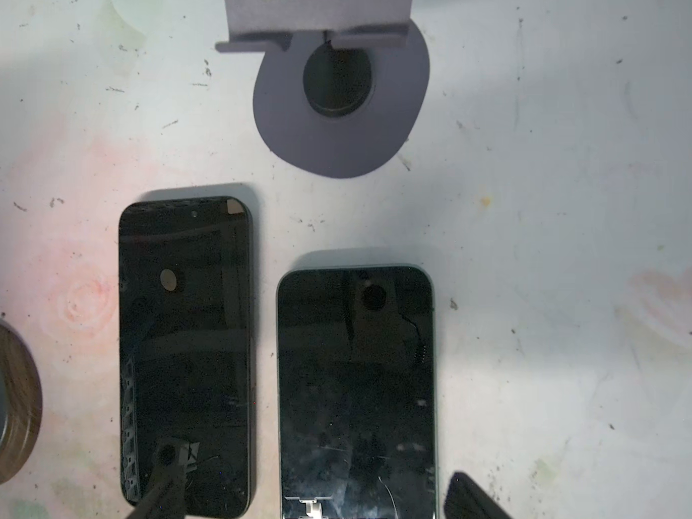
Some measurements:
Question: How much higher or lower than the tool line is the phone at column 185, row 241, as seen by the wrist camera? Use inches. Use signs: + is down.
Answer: -1.3

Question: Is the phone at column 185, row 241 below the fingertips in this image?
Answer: no

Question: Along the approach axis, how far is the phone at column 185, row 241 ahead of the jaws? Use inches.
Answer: 4.0

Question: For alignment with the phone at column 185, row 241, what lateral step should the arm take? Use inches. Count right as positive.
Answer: -2.4

